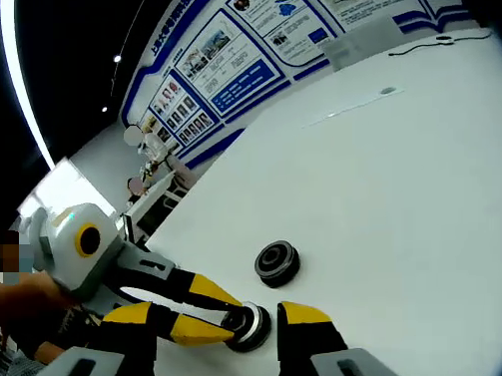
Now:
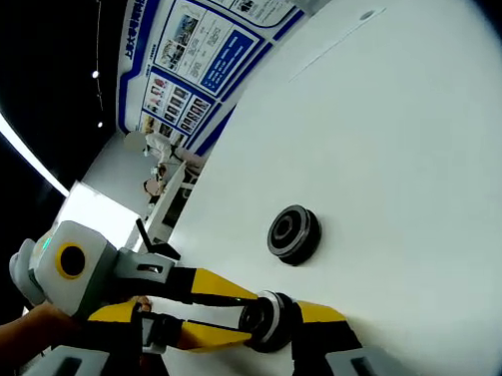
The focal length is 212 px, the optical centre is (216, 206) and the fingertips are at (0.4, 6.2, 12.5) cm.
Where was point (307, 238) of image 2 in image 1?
[288, 268]
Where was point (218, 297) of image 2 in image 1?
[210, 299]
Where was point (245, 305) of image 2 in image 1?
[228, 311]
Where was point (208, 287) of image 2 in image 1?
[204, 290]
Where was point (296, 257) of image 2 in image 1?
[276, 281]
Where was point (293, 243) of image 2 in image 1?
[277, 270]
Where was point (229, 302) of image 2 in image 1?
[216, 306]
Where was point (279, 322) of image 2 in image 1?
[257, 328]
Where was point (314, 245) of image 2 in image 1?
[293, 275]
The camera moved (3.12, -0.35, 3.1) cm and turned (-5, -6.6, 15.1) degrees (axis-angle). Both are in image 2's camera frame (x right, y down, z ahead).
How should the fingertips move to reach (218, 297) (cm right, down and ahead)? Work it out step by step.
In image 1: (210, 299)
Lens distortion: small
Corrected for the turn = (210, 299) rotated by (5, 6.6, -15.1) degrees = (256, 274)
Disparity in x = 256 - 218 = 38 px
Pixels from centre = 256 - 216 = 40 px
Depth = (focal length * move right - pixels from centre * move ahead) / disparity = (212 * 3.12 - 40 * 3.1) / 38 = (661.44 - 124) / 38 = 537.44 / 38 = 14.1 cm
Right of the camera ≈ 0.1 cm
Down from the camera ≈ 6.5 cm
From the fingertips = (right, down, depth) - fingertips = (0.1, 6.5, 14.1) - (0.4, 6.2, 12.5) = (-0.3, 0.3, 1.6) cm
Between the fingers? no
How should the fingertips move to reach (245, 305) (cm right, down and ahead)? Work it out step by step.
In image 1: (228, 311)
Lens distortion: too large to triangulate
Estimated depth ≈ 13.7 cm
Right of the camera ≈ 2.0 cm
Down from the camera ≈ 7.0 cm
From the fingertips = (right, down, depth) - fingertips = (2.0, 7.0, 13.7) - (0.4, 6.2, 12.5) = (1.6, 0.8, 1.2) cm
Between the fingers? maybe
